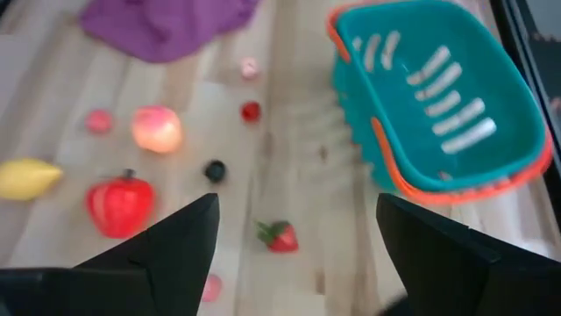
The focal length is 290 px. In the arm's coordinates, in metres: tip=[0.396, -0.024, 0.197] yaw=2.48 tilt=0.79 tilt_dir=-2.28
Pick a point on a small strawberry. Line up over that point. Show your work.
Small strawberry: at (277, 235)
Going straight down, the gripper lands at: (279, 257)
Offset right in the image ≈ -0.004 m
Offset up in the image ≈ 0.016 m
Image right, in the arm's axes = (cos(yaw), sin(yaw)) = (cos(2.48), sin(2.48)) = (-0.789, 0.614)
Image up, in the arm's axes = (-sin(yaw), cos(yaw)) = (-0.614, -0.789)
Move = offset right * image right + offset up * image up = -0.004 * (-0.789, 0.614) + 0.016 * (-0.614, -0.789) = (-0.007, -0.015) m
Target = tip + move = (0.396, -0.024) + (-0.007, -0.015) = (0.389, -0.039) m
Distance to move = sqrt((-0.007)^2 + (-0.015)^2) = 0.017 m
Lined up already (within 0.02 m)? 0.017 < 0.02, so yes
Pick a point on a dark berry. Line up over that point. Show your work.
Dark berry: at (215, 170)
Going straight down, the gripper lands at: (279, 257)
Offset right in the image ≈ -0.071 m
Offset up in the image ≈ 0.086 m
Image right, in the arm's axes = (cos(yaw), sin(yaw)) = (cos(2.48), sin(2.48)) = (-0.789, 0.614)
Image up, in the arm's axes = (-sin(yaw), cos(yaw)) = (-0.614, -0.789)
Move = offset right * image right + offset up * image up = -0.071 * (-0.789, 0.614) + 0.086 * (-0.614, -0.789) = (0.003, -0.111) m
Target = tip + move = (0.396, -0.024) + (0.003, -0.111) = (0.399, -0.135) m
Distance to move = sqrt(0.003^2 + (-0.111)^2) = 0.111 m
Lined up already (within 0.02 m)? 0.111 >= 0.02, so no
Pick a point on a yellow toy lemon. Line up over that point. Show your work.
Yellow toy lemon: at (28, 175)
Going straight down, the gripper lands at: (279, 257)
Offset right in the image ≈ -0.250 m
Offset up in the image ≈ 0.070 m
Image right, in the arm's axes = (cos(yaw), sin(yaw)) = (cos(2.48), sin(2.48)) = (-0.789, 0.614)
Image up, in the arm's axes = (-sin(yaw), cos(yaw)) = (-0.614, -0.789)
Move = offset right * image right + offset up * image up = -0.250 * (-0.789, 0.614) + 0.070 * (-0.614, -0.789) = (0.154, -0.209) m
Target = tip + move = (0.396, -0.024) + (0.154, -0.209) = (0.550, -0.233) m
Distance to move = sqrt(0.154^2 + (-0.209)^2) = 0.260 m
Lined up already (within 0.02 m)? 0.260 >= 0.02, so no
